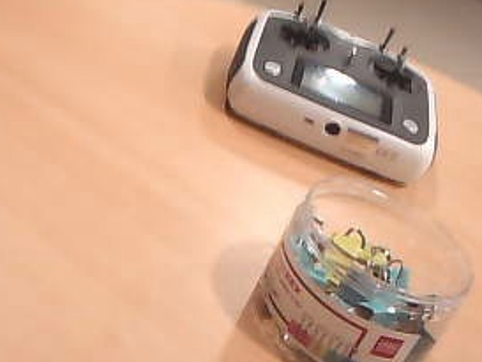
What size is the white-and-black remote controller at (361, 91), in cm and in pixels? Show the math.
Real size ≈ 17.2 cm
Edges: (240, 41), (436, 123)
Apparent size = √((436 − 240)² + (123 − 41)²) = 212 px
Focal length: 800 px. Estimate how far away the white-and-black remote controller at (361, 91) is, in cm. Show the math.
Distance from the camera = focal length × real size ÷ apparent size = 800 × 17.2 ÷ 212 = 64.9 cm
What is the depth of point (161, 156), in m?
0.543
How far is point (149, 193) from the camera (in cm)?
50.0
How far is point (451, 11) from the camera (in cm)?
453.4
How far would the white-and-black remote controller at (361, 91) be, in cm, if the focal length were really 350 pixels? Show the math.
Distance from the camera = focal length × real size ÷ apparent size = 350 × 17.2 ÷ 212 = 28.4 cm
